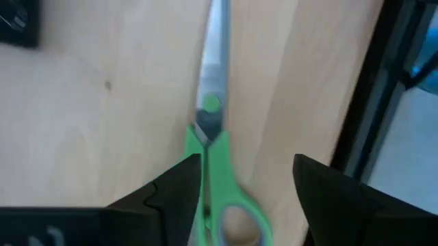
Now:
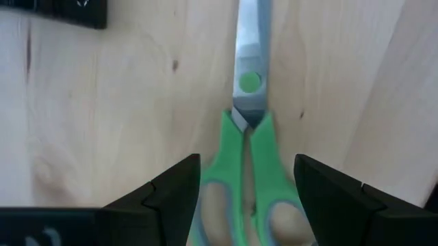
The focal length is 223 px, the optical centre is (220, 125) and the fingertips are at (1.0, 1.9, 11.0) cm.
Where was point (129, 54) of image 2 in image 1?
[61, 72]
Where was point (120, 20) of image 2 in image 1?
[52, 40]
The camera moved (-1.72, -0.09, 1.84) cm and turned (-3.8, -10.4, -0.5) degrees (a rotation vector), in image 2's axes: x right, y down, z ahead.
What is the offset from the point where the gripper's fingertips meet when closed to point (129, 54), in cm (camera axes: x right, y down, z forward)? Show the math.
In image 1: (61, 72)
Lens distortion: small, but the shift is too small to rely on once the turn is undone
Depth by eye ≈ 11.5 cm
Right of the camera = (x − centre x) × depth / focal length = (129 − 220) × 11.5 / 223 = -4.7 cm
Down from the camera = (y − centre y) × depth / focal length = (54 − 125) × 11.5 / 223 = -3.7 cm
From the fingertips = (right, down, depth) − fingertips = (-4.7, -3.7, 11.5) − (1.0, 1.9, 11.0) = (-5.7, -5.6, 0.5) cm
Between the fingers? no
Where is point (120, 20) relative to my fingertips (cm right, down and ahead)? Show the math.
In image 1: (52, 40)
Lens distortion: small, but the shift is too small to rely on once the turn is undone
Depth by eye ≈ 11.1 cm
Right of the camera = (x − centre x) × depth / focal length = (120 − 220) × 11.1 / 223 = -5.0 cm
Down from the camera = (y − centre y) × depth / focal length = (20 − 125) × 11.1 / 223 = -5.2 cm
From the fingertips = (right, down, depth) − fingertips = (-5.0, -5.2, 11.1) − (1.0, 1.9, 11.0) = (-6.0, -7.1, 0.1) cm
Between the fingers? no
